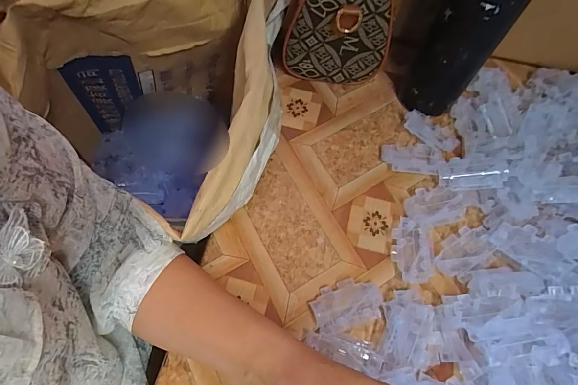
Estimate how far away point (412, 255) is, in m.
0.362
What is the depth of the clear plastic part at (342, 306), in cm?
34.3
